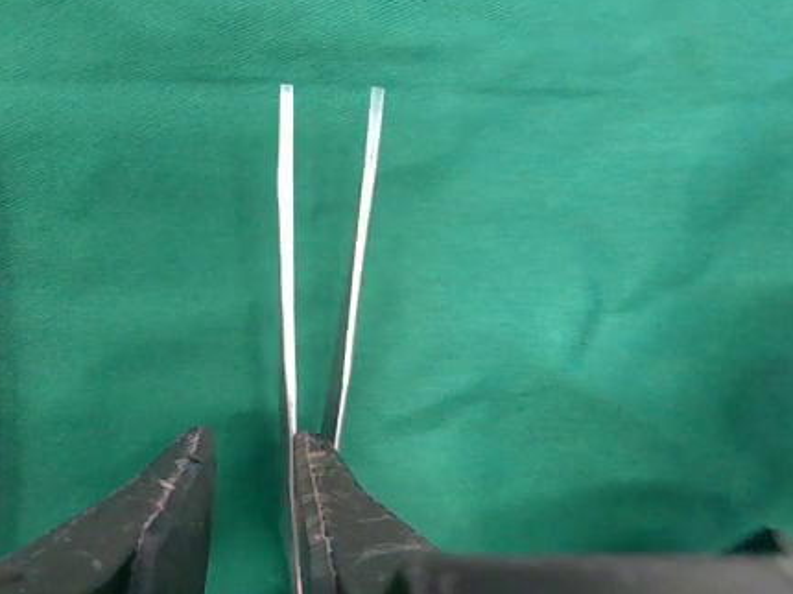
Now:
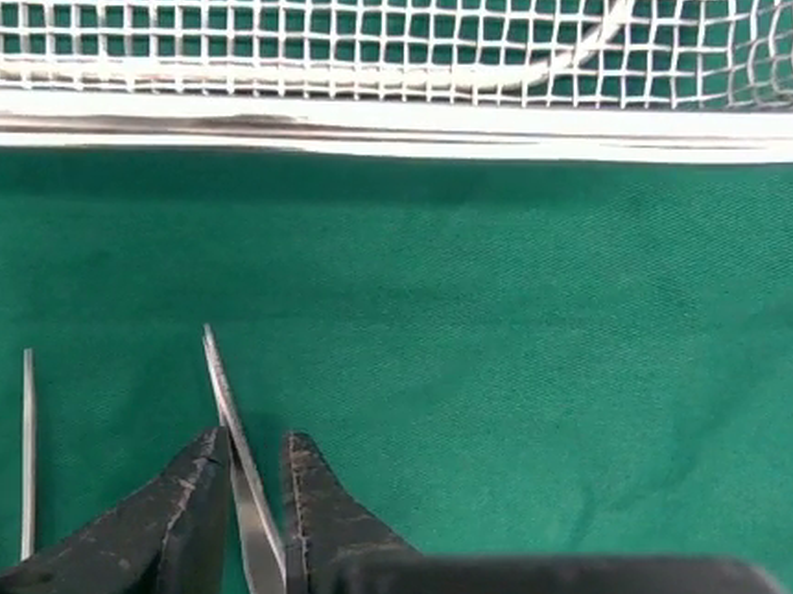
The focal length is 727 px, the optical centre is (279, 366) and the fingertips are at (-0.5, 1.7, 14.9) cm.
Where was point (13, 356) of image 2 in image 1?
out of view
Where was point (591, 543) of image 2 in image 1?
[600, 349]
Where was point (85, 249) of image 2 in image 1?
out of view
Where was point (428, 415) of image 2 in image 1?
[423, 200]
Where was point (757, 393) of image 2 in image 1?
[777, 179]
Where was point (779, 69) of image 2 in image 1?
out of view
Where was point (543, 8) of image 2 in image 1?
out of view
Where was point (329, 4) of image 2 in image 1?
out of view
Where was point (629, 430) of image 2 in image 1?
[640, 218]
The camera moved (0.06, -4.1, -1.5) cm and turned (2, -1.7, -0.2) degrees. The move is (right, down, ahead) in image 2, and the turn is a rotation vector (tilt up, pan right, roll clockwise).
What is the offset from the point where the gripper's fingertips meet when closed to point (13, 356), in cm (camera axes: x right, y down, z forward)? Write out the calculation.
Match in image 1: out of view, so can't triangulate
Estimated depth ≈ 15.8 cm
Right of the camera = (x − centre x) × depth / focal length = (13 − 279) × 15.8 / 727 = -5.8 cm
Down from the camera = (y − centre y) × depth / focal length = (356 − 366) × 15.8 / 727 = -0.2 cm
Offset = (right, down, depth) − fingertips = (-5.8, -0.2, 15.8) − (-0.5, 1.7, 14.9) = (-5.3, -1.9, 0.9) cm
If I closed now, would that point be between the fingertips? no
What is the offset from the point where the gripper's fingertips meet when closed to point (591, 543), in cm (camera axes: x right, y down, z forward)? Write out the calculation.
Match in image 1: (600, 349)
Lens distortion: small
Corrected for the turn = (600, 349) rotated by (-2, 1.7, 0.2) degrees = (626, 375)
Disparity in y = 375 − 543 = -168 px
Pixels from centre = 375 − 366 = 9 px
Depth = (focal length × move down − pixels from centre × move ahead) / disparity = (727 × (-4.1) − 9 × (-1.5)) / (-168) = (-2980.7 − (-13.5)) / (-168) = -2967.2 / (-168) = 17.7 cm
Right of the camera = (x − centre x) × depth / focal length = (591 − 279) × 17.7 / 727 = 7.6 cm
Down from the camera = (y − centre y) × depth / focal length = (543 − 366) × 17.7 / 727 = 4.3 cm
Offset = (right, down, depth) − fingertips = (7.6, 4.3, 17.7) − (-0.5, 1.7, 14.9) = (8.1, 2.6, 2.8) cm
If I closed now, would that point be between the fingertips? no
